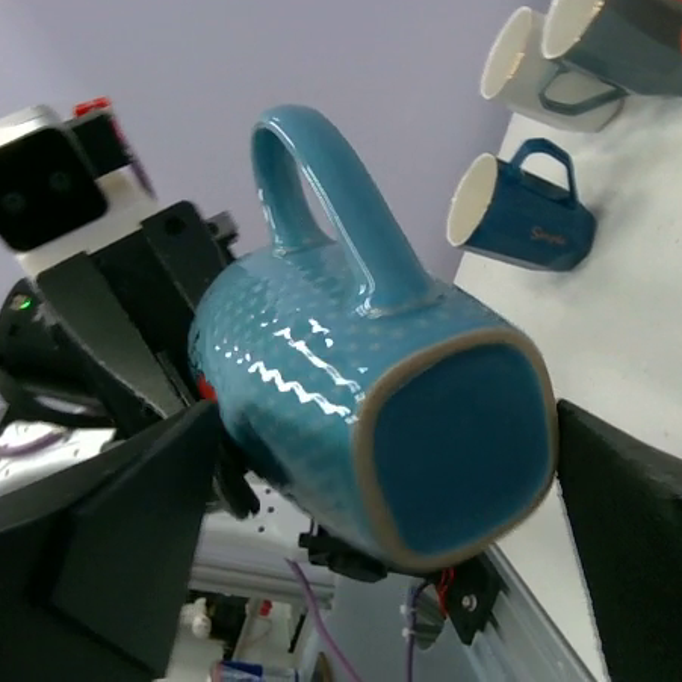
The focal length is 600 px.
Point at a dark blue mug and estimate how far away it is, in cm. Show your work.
Pixel: (511, 217)
Endpoints: (460, 182), (595, 220)
Size in the image = √((595 - 460)² + (220 - 182)²) = 140 px
Physical size ≈ 12.3 cm
Depth = focal length × physical size / size in the image = 600 × 12.3 / 140 = 52.7 cm
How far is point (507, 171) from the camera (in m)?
0.47
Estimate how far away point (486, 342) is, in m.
0.11
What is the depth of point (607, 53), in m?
0.42
